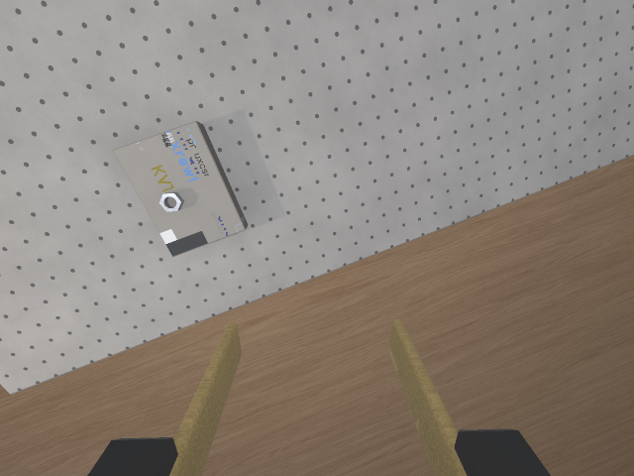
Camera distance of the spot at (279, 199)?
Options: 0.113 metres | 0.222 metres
0.222 metres
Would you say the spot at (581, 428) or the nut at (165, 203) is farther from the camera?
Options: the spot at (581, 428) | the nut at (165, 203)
the spot at (581, 428)
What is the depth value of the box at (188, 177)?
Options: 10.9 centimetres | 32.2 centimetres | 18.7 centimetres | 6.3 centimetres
18.7 centimetres
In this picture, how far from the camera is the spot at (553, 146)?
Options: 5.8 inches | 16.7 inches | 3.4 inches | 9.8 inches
9.8 inches
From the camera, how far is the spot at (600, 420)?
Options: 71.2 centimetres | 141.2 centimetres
141.2 centimetres
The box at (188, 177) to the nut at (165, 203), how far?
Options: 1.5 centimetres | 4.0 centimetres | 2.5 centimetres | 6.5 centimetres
2.5 centimetres
